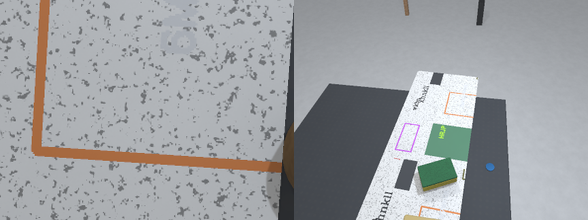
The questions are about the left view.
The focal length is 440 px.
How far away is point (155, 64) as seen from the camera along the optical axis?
162 mm

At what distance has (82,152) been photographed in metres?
0.160

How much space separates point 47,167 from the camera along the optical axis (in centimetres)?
16.0

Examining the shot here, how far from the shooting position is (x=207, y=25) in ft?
0.535

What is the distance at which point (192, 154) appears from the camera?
16.1 cm

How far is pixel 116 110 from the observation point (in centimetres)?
16.1

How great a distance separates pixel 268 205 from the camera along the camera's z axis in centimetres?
16.1

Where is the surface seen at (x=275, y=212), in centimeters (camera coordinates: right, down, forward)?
(4.6, 3.7, 16.1)

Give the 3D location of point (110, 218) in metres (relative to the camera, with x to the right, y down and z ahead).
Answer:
(-0.013, 0.040, 0.159)

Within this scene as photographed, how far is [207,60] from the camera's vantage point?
162 mm

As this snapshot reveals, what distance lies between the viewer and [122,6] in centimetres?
16.3
